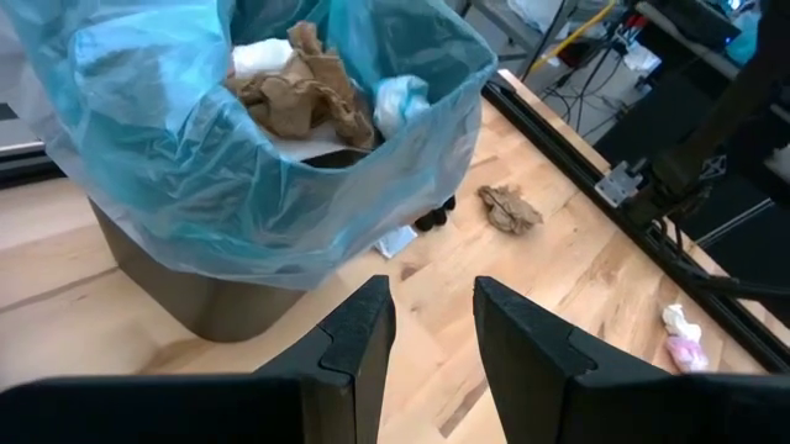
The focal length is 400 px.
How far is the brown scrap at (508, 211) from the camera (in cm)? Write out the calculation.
Real span ≈ 8.5 cm
Endpoints: (484, 185), (526, 230)
Span in the image = √((526 - 484)² + (230 - 185)²) = 62 px
Distance from the camera = focal length × real span / span in the image = 400 × 8.5 / 62 = 54.8 cm
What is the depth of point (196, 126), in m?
0.121
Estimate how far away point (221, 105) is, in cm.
12.2
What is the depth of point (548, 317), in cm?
7.8
